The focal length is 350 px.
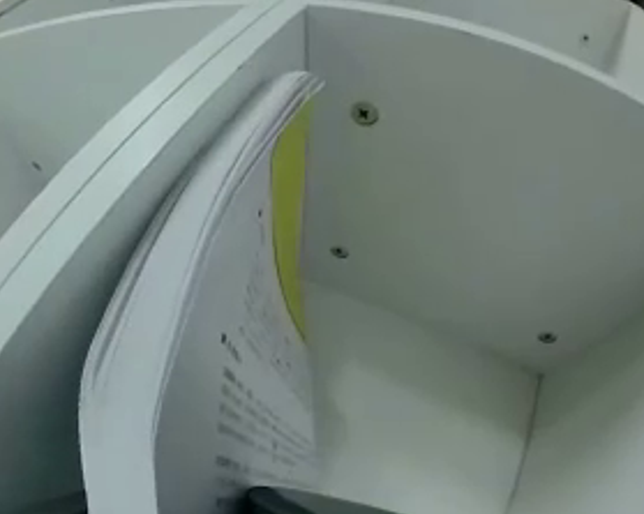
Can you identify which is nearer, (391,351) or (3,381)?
(3,381)

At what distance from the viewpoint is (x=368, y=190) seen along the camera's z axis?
0.807 feet

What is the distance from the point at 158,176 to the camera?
3.78 inches

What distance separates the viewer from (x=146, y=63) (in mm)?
218

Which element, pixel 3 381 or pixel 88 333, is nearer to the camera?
pixel 3 381

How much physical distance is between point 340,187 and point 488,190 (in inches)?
3.67

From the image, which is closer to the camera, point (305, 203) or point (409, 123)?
point (409, 123)

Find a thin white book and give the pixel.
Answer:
(195, 404)

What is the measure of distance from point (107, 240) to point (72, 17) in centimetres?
25.1

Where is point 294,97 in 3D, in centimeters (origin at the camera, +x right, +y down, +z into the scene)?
(-0.8, -6.1, 13.3)

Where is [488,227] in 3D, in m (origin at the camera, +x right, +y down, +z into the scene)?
(0.106, -0.020, 0.232)

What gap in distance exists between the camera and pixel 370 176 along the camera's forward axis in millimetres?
236

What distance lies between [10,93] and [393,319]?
1.523 feet

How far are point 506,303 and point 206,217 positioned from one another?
0.253m

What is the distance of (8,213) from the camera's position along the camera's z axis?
363 mm

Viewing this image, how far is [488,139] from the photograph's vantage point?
0.623 ft

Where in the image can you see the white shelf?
(545, 245)

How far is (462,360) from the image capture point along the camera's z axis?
317 mm

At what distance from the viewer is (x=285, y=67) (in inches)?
6.25
